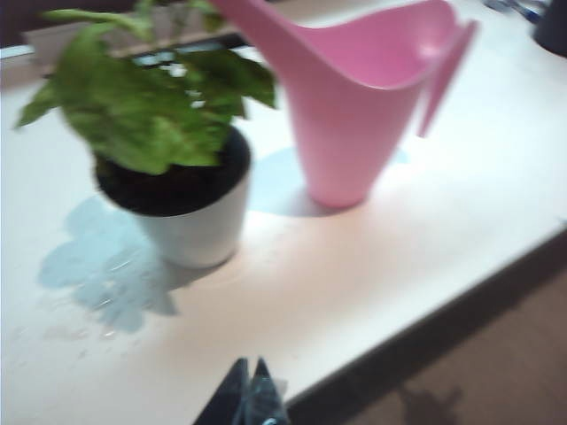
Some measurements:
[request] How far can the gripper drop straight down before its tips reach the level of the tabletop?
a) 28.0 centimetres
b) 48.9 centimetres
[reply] a
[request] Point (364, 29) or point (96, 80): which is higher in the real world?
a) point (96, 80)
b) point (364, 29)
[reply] a
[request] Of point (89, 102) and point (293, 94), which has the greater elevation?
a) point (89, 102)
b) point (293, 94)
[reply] a
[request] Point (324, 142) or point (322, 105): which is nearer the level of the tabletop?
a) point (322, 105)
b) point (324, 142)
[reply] b
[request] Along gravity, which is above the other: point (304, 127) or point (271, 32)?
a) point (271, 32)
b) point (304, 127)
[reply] a
